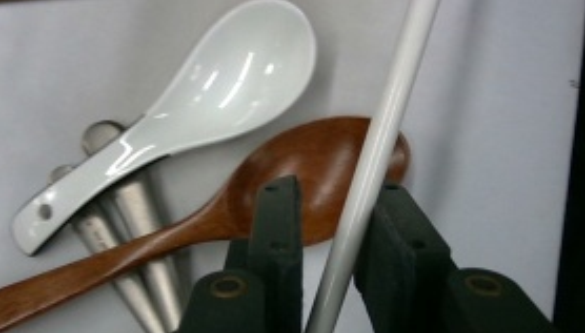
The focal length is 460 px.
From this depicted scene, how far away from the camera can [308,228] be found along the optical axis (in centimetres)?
15.5

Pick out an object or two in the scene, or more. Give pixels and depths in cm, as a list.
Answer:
- brown wooden spoon [160,245]: 15.4 cm
- white ceramic spoon [192,95]: 16.8 cm

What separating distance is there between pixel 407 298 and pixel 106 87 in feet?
0.499

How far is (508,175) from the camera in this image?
168 mm

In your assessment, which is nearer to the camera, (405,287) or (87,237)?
(405,287)

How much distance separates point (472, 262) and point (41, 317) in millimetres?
160

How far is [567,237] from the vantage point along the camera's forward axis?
0.199 metres

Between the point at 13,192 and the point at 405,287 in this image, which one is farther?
the point at 13,192

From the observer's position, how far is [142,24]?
0.612 feet

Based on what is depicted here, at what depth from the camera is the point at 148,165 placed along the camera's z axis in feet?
0.542

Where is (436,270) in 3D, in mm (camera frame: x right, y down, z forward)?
(24, 17, 74)

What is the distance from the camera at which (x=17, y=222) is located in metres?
0.168

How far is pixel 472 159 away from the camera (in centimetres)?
17.0

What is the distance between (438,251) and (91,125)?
5.74 inches

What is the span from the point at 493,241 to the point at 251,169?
0.298 ft

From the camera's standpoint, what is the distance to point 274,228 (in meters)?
0.085

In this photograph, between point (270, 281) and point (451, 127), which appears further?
point (451, 127)

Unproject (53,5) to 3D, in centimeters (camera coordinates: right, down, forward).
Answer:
(-9.9, -6.7, 19.0)
